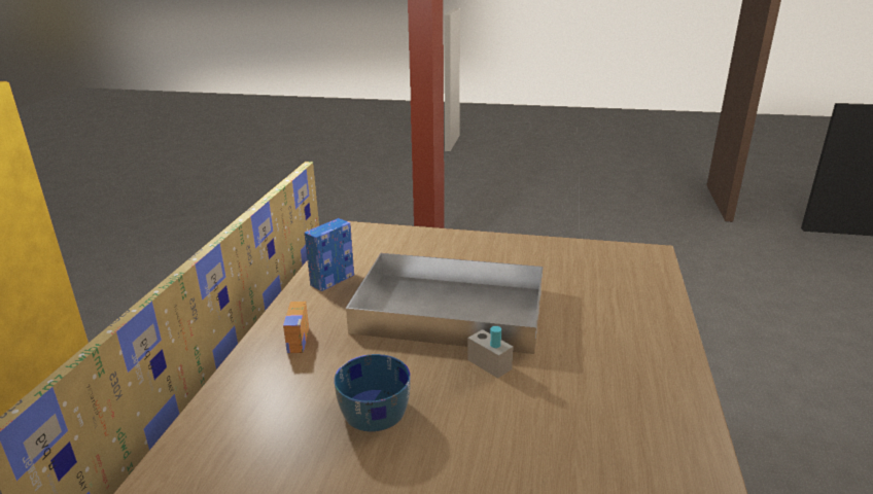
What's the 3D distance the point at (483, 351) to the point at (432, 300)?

Around 9.3 in.

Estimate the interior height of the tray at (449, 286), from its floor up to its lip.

Around 2.0 in.

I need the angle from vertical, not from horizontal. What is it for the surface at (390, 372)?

Around 7 deg.

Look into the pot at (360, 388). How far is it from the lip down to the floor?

Around 2.4 in.

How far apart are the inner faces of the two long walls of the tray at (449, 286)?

Around 8.5 in.

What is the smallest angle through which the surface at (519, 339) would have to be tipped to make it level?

Around 90 deg.

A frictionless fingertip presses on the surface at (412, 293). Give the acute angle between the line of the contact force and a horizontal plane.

Around 90 deg.

